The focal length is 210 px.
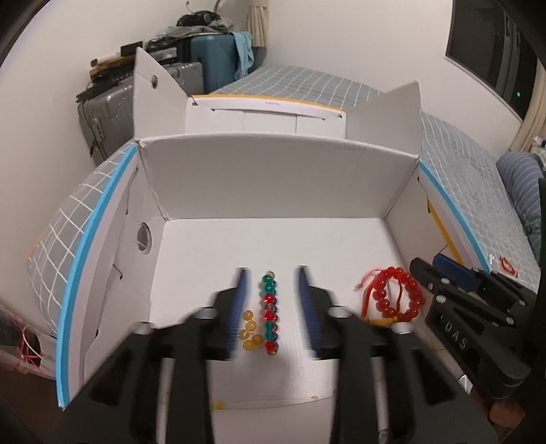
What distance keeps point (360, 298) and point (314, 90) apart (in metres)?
0.849

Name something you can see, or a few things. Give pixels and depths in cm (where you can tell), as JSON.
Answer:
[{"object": "multicoloured bead bracelet", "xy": [270, 313]}, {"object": "white box", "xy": [273, 178], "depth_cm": 22.3}]

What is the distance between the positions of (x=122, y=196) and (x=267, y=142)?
0.459ft

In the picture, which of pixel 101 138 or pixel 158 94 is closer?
pixel 158 94

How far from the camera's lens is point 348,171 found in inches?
8.87

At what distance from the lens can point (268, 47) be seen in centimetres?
87.5

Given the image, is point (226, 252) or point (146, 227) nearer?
point (146, 227)

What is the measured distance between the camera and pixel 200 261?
225 millimetres

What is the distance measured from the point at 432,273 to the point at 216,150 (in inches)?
8.61

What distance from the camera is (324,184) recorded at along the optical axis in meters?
0.237

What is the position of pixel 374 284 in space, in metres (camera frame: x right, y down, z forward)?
(0.121, 0.071, 0.219)

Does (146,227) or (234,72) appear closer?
(146,227)

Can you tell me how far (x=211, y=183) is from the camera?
0.719 ft

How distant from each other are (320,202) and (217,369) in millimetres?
223

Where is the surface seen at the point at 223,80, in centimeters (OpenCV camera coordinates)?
(-20.8, -61.6, 73.3)

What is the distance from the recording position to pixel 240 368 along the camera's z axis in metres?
0.160

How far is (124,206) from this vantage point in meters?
0.145

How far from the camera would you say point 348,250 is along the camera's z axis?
0.836 feet
